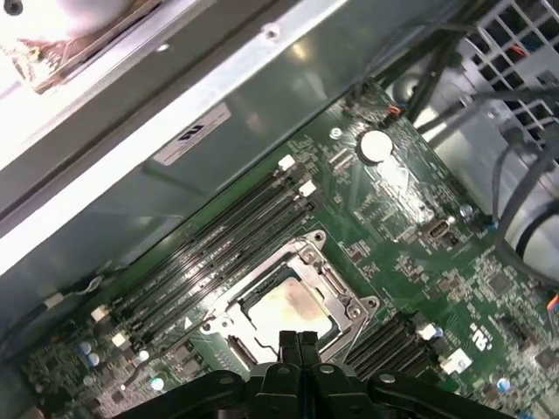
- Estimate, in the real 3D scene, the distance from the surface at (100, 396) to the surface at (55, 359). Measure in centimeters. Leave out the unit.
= 3.9
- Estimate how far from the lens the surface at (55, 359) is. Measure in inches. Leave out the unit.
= 8.9
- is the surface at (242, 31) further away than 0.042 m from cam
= Yes.
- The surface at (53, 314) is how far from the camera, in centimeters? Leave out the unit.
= 19.9
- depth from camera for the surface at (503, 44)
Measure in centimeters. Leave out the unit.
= 20.8
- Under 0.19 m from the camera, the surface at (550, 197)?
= No.
